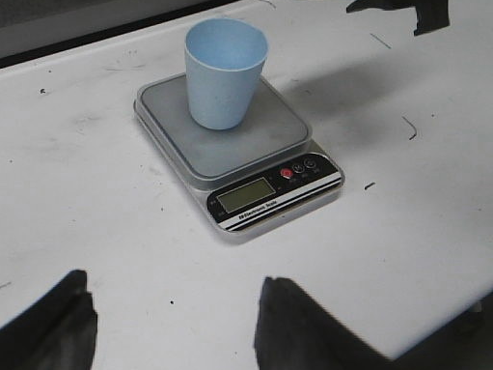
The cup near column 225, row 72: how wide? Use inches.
Approximately 2.6 inches.
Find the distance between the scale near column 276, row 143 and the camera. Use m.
Approximately 0.464 metres.
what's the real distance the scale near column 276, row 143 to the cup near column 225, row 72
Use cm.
Approximately 10.3 centimetres.
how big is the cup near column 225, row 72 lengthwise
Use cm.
Approximately 10.0 centimetres.
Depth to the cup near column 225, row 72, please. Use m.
Approximately 0.395 metres.
